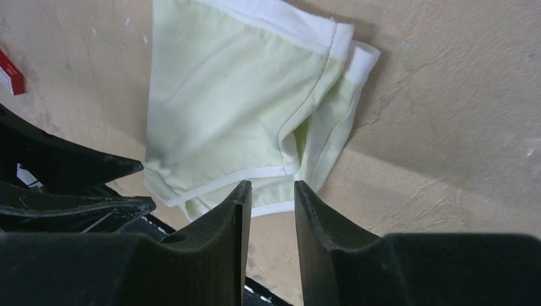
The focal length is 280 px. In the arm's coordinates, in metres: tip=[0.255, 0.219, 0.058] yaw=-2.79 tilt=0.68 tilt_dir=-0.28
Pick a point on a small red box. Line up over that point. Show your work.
Small red box: at (16, 84)
Spot straight below the gripper: (302, 159)
Gap right in the image ≈ -0.445 m
Gap up in the image ≈ -0.015 m, ignoring height (the point only appears above the landing spot because of the viewpoint)
Image right, in the arm's axes = (cos(yaw), sin(yaw)) = (cos(-2.79), sin(-2.79)) = (-0.939, -0.344)
Image up, in the arm's axes = (-sin(yaw), cos(yaw)) = (0.344, -0.939)
Move = gap right × image right + gap up × image up = -0.445 × (-0.939, -0.344) + (-0.015) × (0.344, -0.939) = (0.413, 0.167) m
New position = tip + move = (0.255, 0.219) + (0.413, 0.167) = (0.668, 0.386) m
Distance to move = √(0.413² + 0.167²) = 0.445 m
Lined up before moving (within 0.02 m)? 0.445 ≥ 0.02, so no
